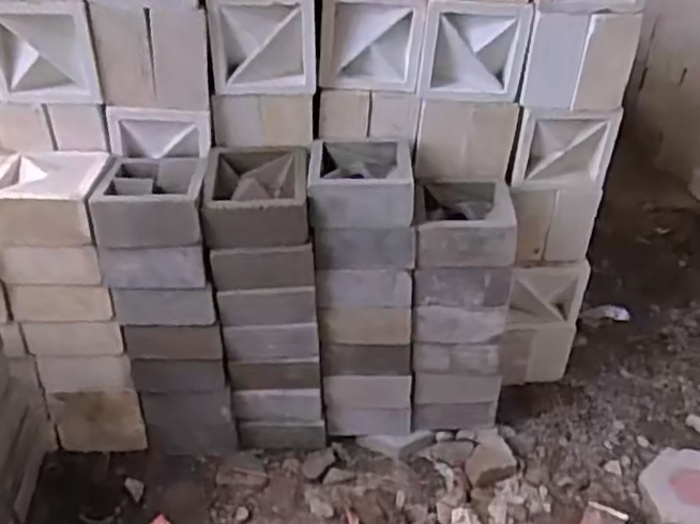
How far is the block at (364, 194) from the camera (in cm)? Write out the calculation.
Edge pixels: (307, 183), (414, 183)
Real span ≈ 21.7 cm
Span in pixels = 414 − 307 = 107 px
Focal length ≈ 750 px
Depth = focal length × real span / span in pixels = 750 × 21.7 / 107 = 152.1 cm
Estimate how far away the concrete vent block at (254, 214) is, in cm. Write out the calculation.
Edge pixels: (202, 198), (307, 198)
Real span ≈ 21.0 cm
Span in pixels = 307 − 202 = 105 px
Depth = focal length × real span / span in pixels = 750 × 21.0 / 105 = 150.0 cm
